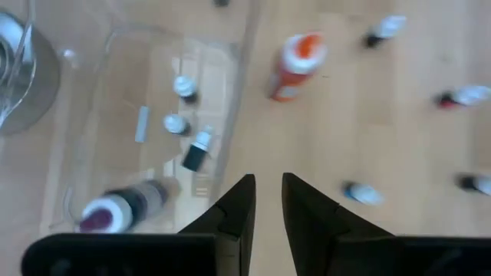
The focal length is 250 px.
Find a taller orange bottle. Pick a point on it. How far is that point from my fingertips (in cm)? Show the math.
Where the fingertips would meet: at (270, 184), depth ≈ 11.0 cm
Taller orange bottle: at (304, 50), depth ≈ 18.5 cm
Forward = object depth − fingertip depth = 18.5 − 11.0 = 7.5 cm
Right of the fingertips ≈ 3.2 cm
Down from the fingertips ≈ -8.6 cm
Straight-line distance = √(forward² + right² + down²) = √(7.5² + 3.2² + (-8.6)²) = 11.9 cm
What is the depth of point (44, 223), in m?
0.255
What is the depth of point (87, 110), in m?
0.268
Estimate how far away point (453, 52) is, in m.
0.304
